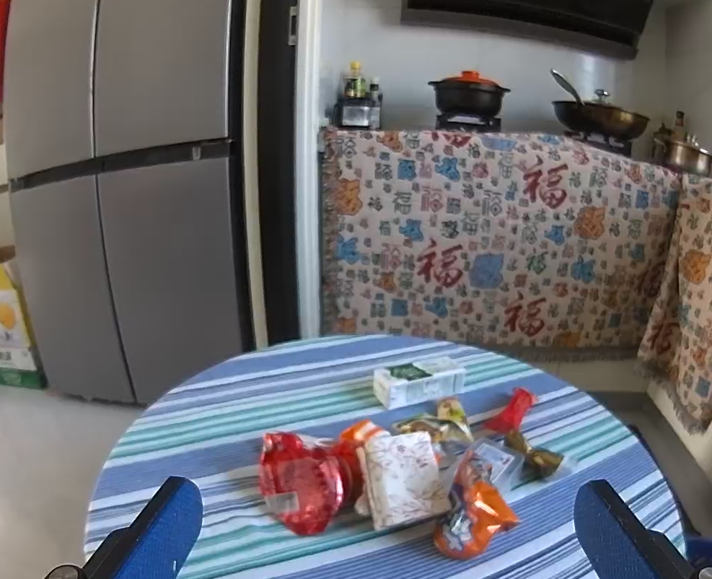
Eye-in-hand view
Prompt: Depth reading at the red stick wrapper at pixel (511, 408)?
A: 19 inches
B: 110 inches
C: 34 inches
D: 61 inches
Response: A: 19 inches

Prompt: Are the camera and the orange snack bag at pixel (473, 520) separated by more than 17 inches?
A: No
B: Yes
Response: A: No

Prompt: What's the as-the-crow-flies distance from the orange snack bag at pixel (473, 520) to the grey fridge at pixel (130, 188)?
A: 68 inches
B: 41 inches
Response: B: 41 inches

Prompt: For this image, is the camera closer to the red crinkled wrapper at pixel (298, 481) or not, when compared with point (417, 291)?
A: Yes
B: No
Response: A: Yes

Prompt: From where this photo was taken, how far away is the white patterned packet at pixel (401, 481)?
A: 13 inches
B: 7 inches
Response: A: 13 inches

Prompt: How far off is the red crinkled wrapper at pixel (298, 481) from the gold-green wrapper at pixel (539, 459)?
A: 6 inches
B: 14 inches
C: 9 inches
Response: C: 9 inches

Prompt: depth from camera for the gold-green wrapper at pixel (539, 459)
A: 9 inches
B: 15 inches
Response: B: 15 inches

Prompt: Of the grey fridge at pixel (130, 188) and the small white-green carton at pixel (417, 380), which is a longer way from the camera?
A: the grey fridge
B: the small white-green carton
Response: A: the grey fridge

